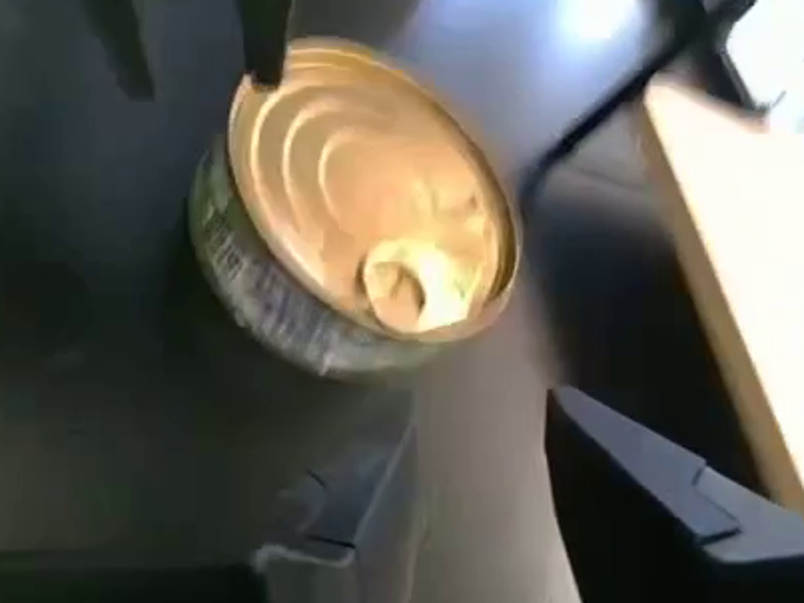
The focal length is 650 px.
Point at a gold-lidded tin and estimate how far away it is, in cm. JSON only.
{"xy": [354, 218], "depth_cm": 15.5}
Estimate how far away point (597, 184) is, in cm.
28.9
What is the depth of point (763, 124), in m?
0.317
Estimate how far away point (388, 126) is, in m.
0.174
